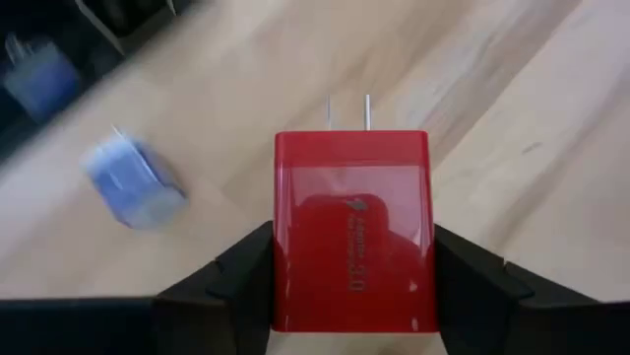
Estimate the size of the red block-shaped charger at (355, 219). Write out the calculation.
Actual size ≈ 5.3 cm
Opposite edges: (355, 131), (355, 331)
Size in the image = 331 - 131 = 200 px
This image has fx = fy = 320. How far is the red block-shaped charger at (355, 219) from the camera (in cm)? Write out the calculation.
Depth = focal length · actual size / size in the image = 320 · 5.3 / 200 = 8.5 cm
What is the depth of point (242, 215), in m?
0.160
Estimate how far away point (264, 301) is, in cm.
8.1
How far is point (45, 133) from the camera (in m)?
0.185
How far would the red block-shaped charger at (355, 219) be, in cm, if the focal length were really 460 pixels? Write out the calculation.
Depth = focal length · actual size / size in the image = 460 · 5.3 / 200 = 12.2 cm
